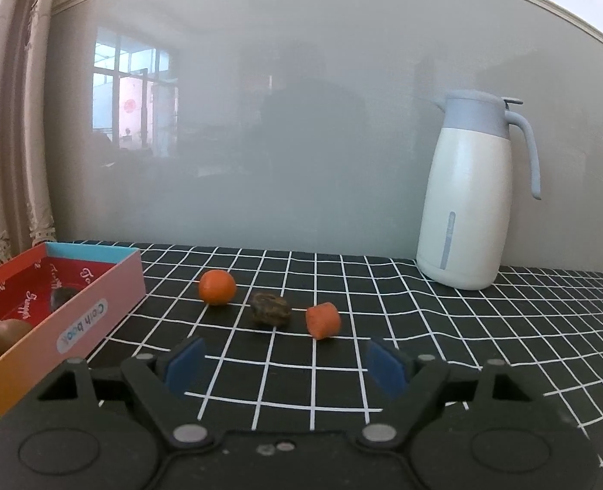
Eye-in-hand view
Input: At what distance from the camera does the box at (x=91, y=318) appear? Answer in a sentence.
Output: The z-distance from the camera to the box at (x=91, y=318) is 0.232 meters.
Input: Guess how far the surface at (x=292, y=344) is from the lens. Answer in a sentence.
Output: The surface at (x=292, y=344) lies at roughly 0.279 meters from the camera.
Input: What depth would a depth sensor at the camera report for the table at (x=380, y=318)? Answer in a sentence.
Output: The image puts the table at (x=380, y=318) at a depth of 0.328 meters.
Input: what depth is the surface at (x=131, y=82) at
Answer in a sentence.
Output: From where the picture was taken, the surface at (x=131, y=82) is about 0.462 meters away.
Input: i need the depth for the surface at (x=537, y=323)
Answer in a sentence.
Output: The surface at (x=537, y=323) lies at roughly 0.313 meters from the camera.
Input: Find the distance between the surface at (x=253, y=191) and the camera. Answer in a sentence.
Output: In this image, the depth of the surface at (x=253, y=191) is roughly 0.507 meters.
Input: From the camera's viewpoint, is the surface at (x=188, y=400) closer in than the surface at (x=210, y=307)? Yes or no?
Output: yes
